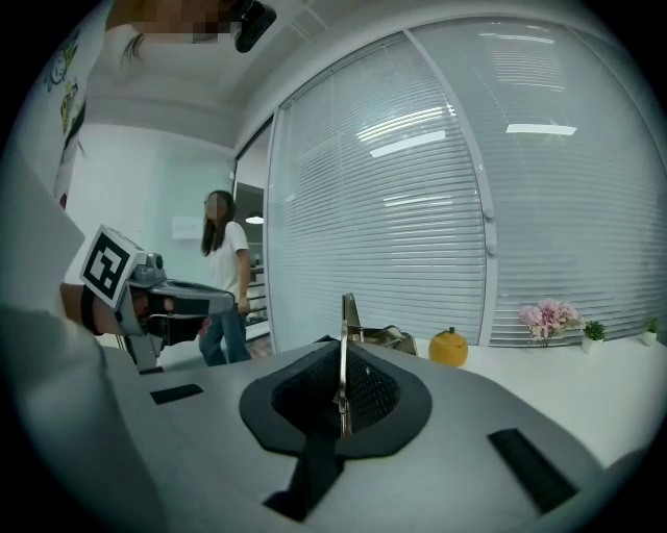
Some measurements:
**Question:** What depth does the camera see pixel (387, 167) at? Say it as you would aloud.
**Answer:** four hundred ninety-six millimetres

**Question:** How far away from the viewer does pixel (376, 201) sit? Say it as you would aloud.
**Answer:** five hundred twenty-eight millimetres

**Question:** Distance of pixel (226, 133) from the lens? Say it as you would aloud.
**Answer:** one thousand four hundred twenty-five millimetres

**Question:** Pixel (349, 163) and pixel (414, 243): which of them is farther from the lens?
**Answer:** pixel (349, 163)

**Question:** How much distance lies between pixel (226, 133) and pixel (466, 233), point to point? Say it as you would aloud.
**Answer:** two thousand six hundred sixteen millimetres

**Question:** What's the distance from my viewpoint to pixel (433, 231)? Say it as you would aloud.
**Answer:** four hundred twenty-three millimetres

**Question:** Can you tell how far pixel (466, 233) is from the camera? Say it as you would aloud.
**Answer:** three hundred sixty-four millimetres

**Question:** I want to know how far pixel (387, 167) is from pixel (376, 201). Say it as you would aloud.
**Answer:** one hundred thirty-three millimetres

